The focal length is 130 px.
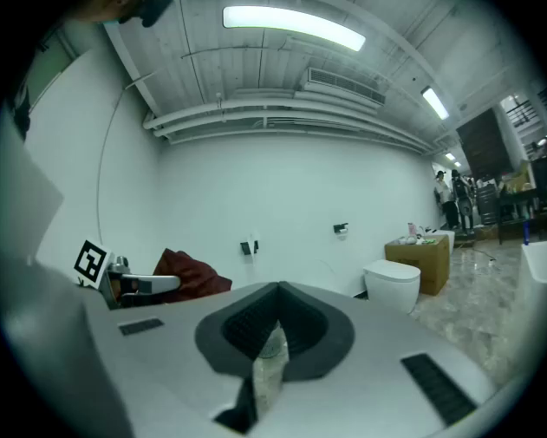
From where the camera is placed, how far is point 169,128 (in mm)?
1161

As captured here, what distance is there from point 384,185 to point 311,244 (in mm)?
1773

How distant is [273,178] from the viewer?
5.164 ft

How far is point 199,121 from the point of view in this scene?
1230 millimetres

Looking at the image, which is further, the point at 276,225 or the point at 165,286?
the point at 276,225

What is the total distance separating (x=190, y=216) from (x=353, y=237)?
2082 mm

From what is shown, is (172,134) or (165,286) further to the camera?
(172,134)

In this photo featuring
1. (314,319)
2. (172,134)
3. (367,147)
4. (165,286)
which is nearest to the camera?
(314,319)

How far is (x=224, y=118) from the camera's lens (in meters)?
1.275

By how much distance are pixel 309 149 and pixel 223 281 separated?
1.953 meters

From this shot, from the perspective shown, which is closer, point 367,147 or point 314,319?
point 314,319

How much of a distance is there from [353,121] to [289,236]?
1.941m

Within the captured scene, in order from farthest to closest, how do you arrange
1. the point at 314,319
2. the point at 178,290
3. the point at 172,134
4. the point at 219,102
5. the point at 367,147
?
the point at 367,147, the point at 172,134, the point at 219,102, the point at 178,290, the point at 314,319

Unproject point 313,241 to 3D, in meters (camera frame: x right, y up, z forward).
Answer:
(0.481, -0.273, 1.526)

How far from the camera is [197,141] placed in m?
1.517

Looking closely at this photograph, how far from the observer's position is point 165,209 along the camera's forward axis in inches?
52.83

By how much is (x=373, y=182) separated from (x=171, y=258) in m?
2.530

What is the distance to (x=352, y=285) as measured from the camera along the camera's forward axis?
1514mm

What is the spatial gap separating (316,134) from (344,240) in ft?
5.379

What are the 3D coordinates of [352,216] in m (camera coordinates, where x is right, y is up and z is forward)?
(1.097, 0.036, 1.651)

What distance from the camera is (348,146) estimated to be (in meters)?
1.839

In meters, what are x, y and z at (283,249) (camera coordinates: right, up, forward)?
(0.108, -0.347, 1.467)

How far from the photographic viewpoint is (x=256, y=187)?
1.529 m
